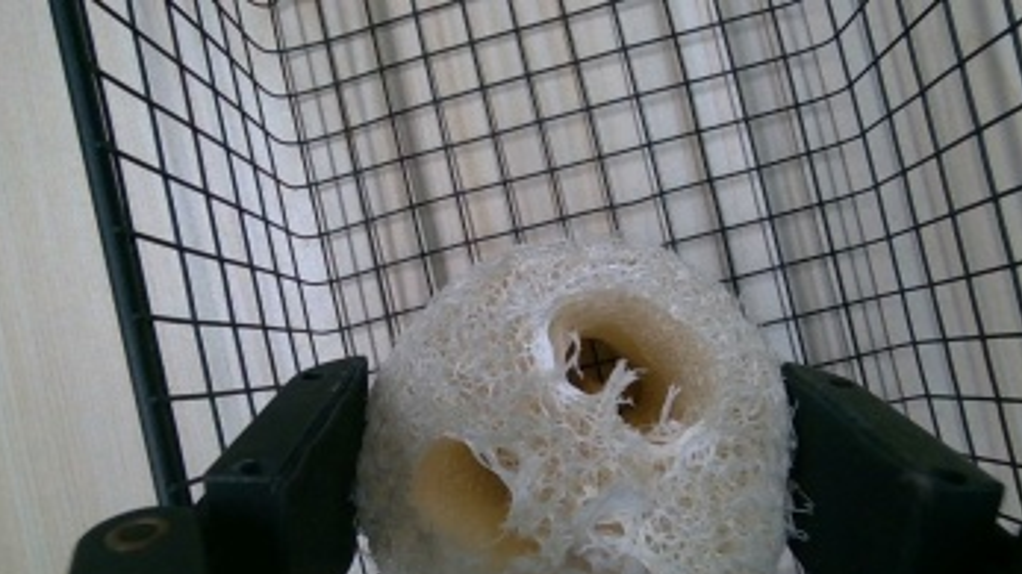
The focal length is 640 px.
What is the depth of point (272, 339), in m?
0.175
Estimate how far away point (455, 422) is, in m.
0.081
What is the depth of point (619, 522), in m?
0.076
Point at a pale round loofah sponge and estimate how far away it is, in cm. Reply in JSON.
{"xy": [575, 454], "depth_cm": 7.7}
